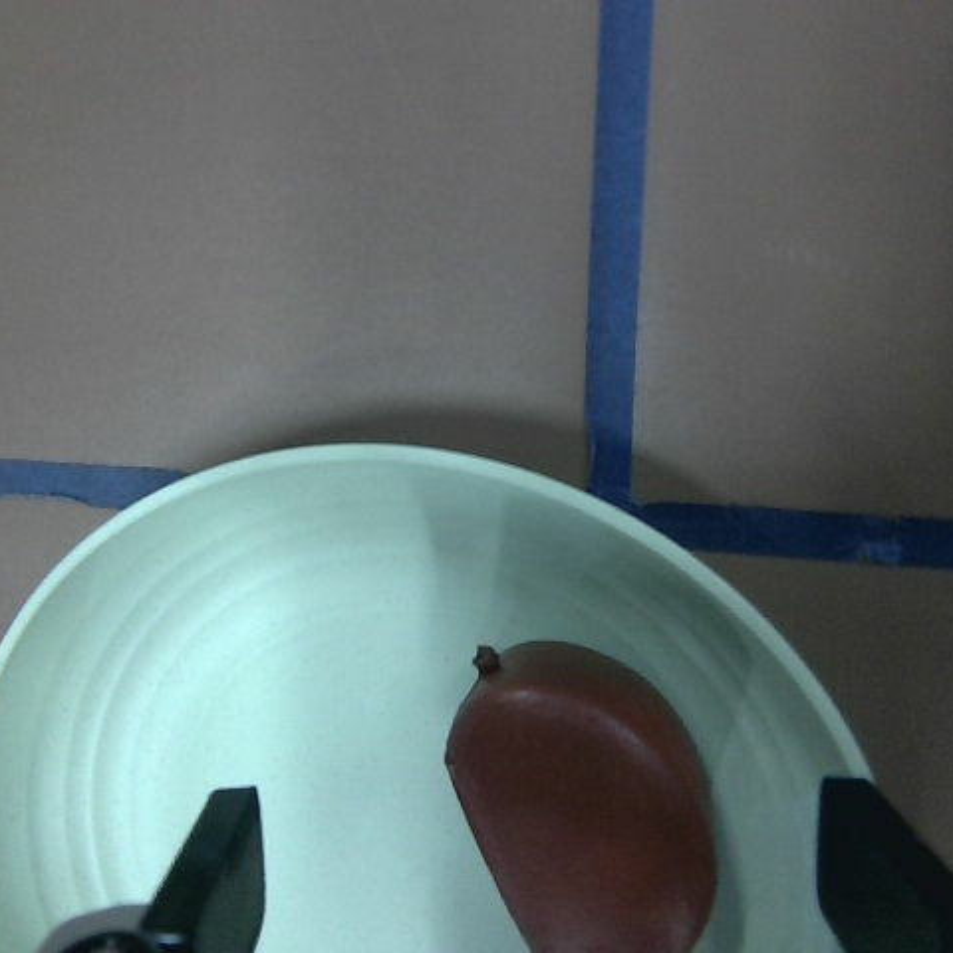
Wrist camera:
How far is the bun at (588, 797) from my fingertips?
1.0 cm
